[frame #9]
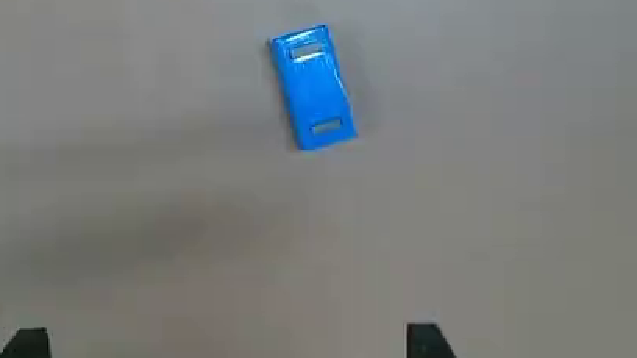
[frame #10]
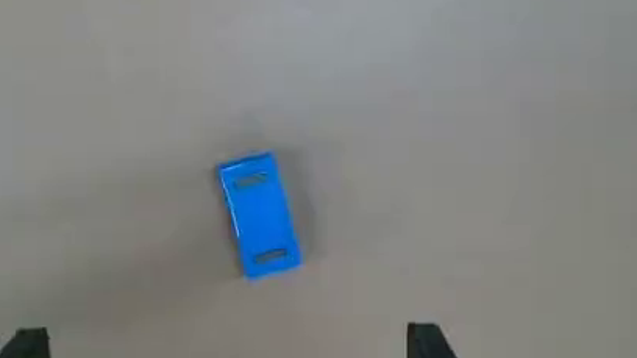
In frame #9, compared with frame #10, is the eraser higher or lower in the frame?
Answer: higher
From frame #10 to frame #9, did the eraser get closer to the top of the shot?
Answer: yes
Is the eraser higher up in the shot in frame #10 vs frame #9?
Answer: no
